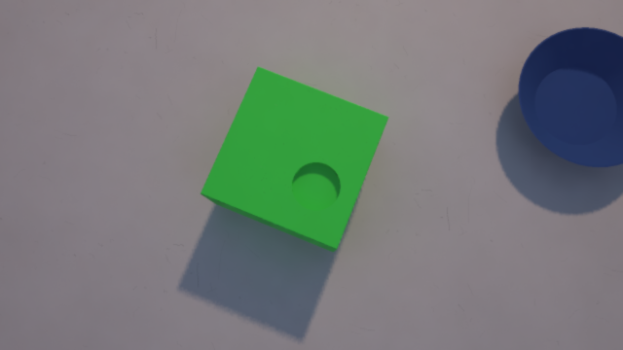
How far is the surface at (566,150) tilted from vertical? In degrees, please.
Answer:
43
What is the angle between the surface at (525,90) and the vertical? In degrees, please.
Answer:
42
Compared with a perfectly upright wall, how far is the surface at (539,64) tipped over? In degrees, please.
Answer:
43
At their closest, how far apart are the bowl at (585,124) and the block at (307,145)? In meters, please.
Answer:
0.088
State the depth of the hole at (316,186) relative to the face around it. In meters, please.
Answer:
0.005
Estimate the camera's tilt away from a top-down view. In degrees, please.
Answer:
10
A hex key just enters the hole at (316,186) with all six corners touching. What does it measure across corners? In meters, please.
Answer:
0.028
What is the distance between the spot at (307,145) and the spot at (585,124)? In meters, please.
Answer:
0.193
